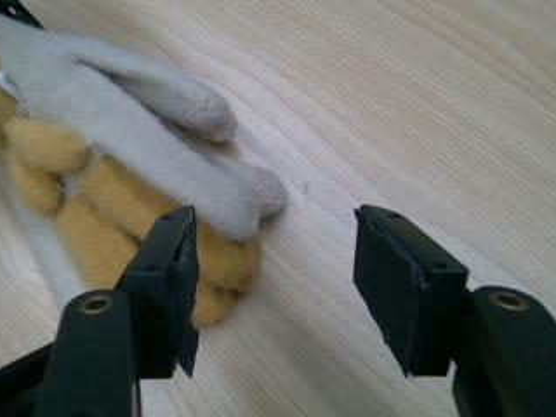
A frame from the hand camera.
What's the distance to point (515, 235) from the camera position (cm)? 16.2
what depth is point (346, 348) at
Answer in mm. 141
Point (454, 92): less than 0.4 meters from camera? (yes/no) Yes.
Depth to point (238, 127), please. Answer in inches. 7.0
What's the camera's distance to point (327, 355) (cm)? 13.9
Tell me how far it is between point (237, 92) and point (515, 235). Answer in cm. 13.8
